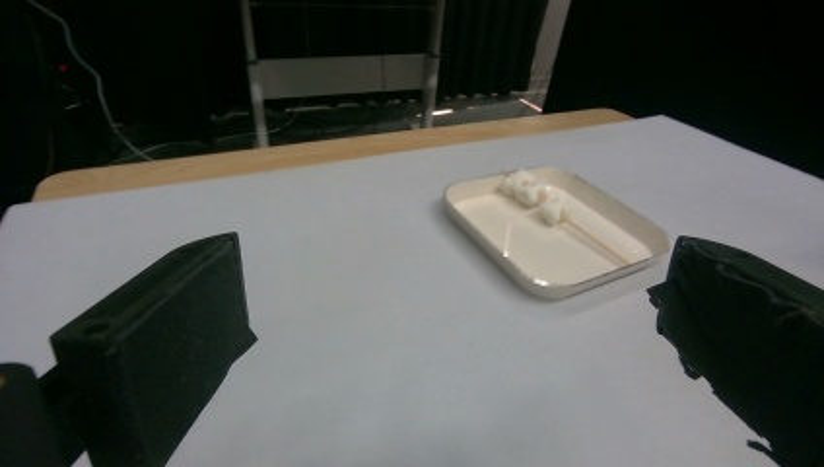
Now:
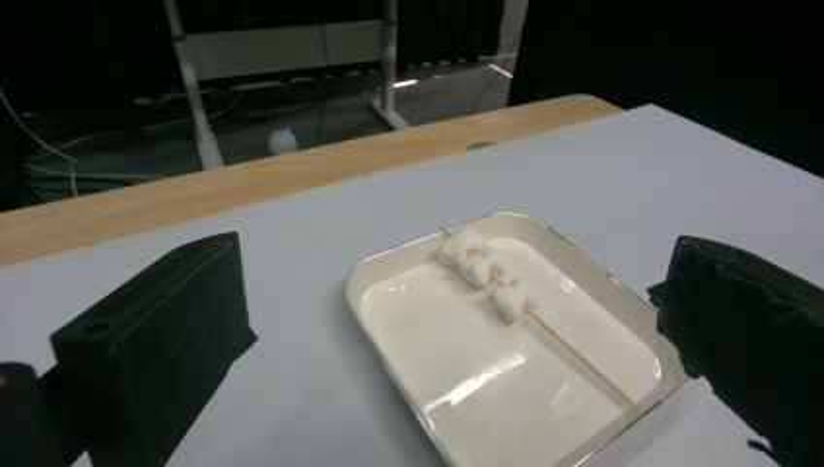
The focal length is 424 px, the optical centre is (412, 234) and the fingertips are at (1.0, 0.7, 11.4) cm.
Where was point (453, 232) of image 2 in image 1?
[512, 172]
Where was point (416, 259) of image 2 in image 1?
[486, 189]
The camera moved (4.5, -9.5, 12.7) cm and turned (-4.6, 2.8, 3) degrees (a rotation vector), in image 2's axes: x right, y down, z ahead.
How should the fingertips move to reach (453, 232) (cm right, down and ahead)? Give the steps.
Match in image 1: (512, 172)
Lens distortion: small
Corrected for the turn = (512, 172) rotated by (4.6, -2.8, -3) degrees = (487, 133)
Disparity in y = 133 − 232 = -99 px
Pixels from centre = 133 − 234 = -101 px
Depth = (focal length × move down − pixels from centre × move ahead) / disparity = (424 × (-9.5) − (-101) × 12.7) / (-99) = (-4028 − (-1282.7)) / (-99) = -2745.3 / (-99) = 27.7 cm
Right of the camera = (x − centre x) × depth / focal length = (453 − 412) × 27.7 / 424 = 2.7 cm
Down from the camera = (y − centre y) × depth / focal length = (232 − 234) × 27.7 / 424 = -0.1 cm
Offset = (right, down, depth) − fingertips = (2.7, -0.1, 27.7) − (1.0, 0.7, 11.4) = (1.7, -0.8, 16.3) cm
Between the fingers? no
